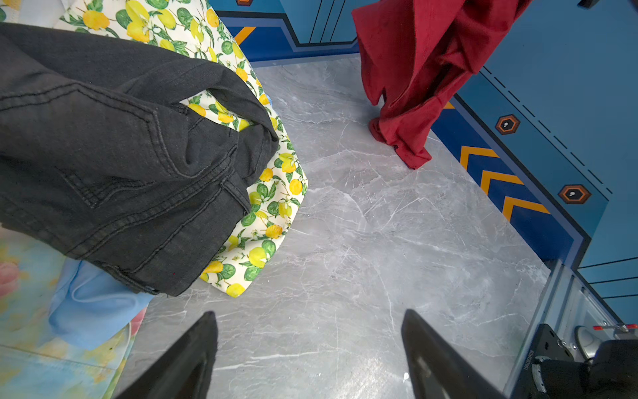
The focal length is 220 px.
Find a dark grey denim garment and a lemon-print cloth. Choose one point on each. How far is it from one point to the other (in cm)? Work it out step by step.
Dark grey denim garment: pixel (109, 216), depth: about 20.2 cm
Lemon-print cloth: pixel (180, 25), depth: about 29.9 cm
Difference across the image: about 23.1 cm
Depth difference = 29.9 - 20.2 = 9.7 cm
Distance = sqrt(difference across the image^2 + depth difference^2) = sqrt(23.1^2 + 9.7^2) = 25.1 cm
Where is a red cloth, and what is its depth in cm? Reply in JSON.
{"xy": [426, 42], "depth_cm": 32.1}
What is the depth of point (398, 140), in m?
0.518
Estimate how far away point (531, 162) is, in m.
0.540
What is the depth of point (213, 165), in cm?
25.5
